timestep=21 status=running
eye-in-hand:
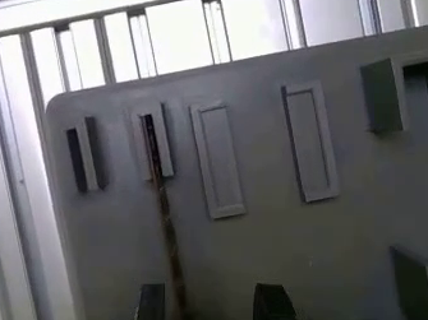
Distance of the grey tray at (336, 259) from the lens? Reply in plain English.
The camera is 26.4 centimetres from the grey tray at (336, 259).
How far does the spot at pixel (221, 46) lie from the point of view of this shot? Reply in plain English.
About 26.3 centimetres from the camera.
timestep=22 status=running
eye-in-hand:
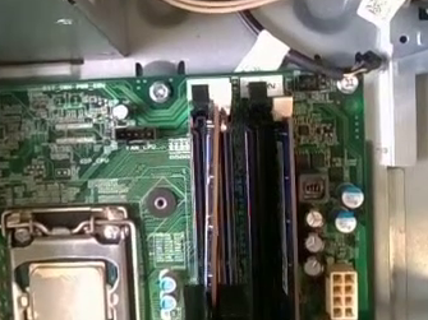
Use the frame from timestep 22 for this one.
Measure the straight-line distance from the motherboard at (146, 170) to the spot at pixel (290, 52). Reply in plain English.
About 7.2 centimetres, straight-line.
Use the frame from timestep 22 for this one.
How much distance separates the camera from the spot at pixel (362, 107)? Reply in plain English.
About 20.0 centimetres from the camera.
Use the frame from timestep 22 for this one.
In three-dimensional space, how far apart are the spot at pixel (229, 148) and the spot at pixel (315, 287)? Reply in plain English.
Somewhere around 6.4 centimetres.
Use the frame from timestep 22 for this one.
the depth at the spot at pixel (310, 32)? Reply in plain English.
Maybe 20.6 centimetres.
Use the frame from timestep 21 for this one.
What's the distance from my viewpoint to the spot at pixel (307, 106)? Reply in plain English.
I'd say 25.1 centimetres.
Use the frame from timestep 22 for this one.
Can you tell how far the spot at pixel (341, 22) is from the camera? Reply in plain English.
Somewhere near 20.7 centimetres.
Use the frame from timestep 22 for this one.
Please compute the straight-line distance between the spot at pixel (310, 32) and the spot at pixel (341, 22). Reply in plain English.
Roughly 1.4 centimetres in a straight line.
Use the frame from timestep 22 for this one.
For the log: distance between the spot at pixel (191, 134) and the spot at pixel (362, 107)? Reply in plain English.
Straight line: 6.9 centimetres.
